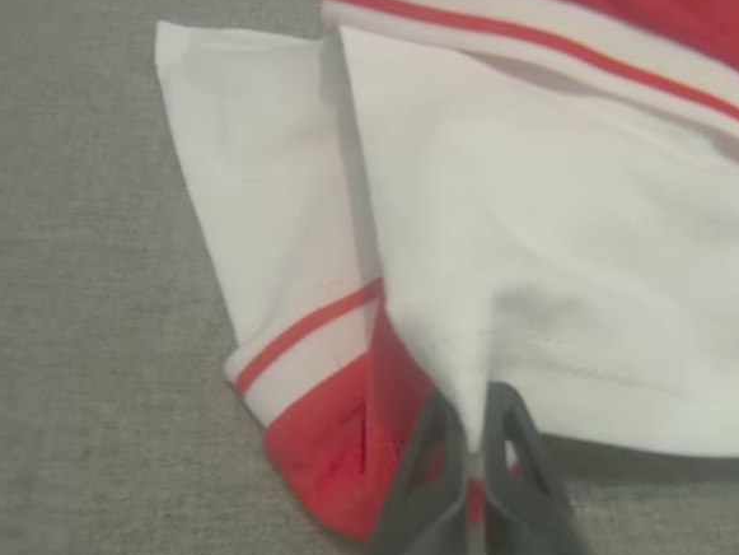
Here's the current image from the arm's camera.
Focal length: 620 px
What's the camera depth reading for the spot at (718, 469)? (in centimeters) Maybe 12.1 cm.
Tell me how far it is between the spot at (718, 469) and the spot at (112, 531). (in centimeters) Straight line: 12.0 cm.
How far is the spot at (116, 234) from me, looking through this camera? (in centimeters) About 15.5 cm.
Tell me the distance between the spot at (505, 203) and the spot at (116, 234). (in centimeters) Approximately 8.9 cm.
How far is it from the spot at (305, 233) over to the spot at (312, 519)? (in centimeters) Approximately 6.5 cm.
Tell me how far into the scene the spot at (312, 519) sits, measured from the camera. (in centimeters) 11.6 cm.
what depth is the spot at (112, 531) at
(in centimeters) Maybe 11.4 cm.
